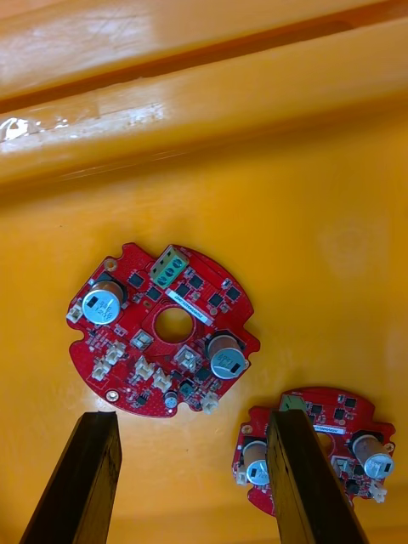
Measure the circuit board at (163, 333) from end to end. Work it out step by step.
Physical size ≈ 9.0 cm
Edge pixels: (91, 276), (229, 386)
Size in the image = √((229 - 91)² + (386 - 276)²) = 176 px
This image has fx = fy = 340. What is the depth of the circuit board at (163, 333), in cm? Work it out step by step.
Depth = focal length × physical size / size in the image = 340 × 9.0 / 176 = 17.4 cm
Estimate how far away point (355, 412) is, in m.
0.186
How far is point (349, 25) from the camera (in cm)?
12.7
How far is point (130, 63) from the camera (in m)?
0.133
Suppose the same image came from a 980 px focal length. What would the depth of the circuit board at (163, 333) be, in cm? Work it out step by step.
Depth = focal length × physical size / size in the image = 980 × 9.0 / 176 = 50.1 cm
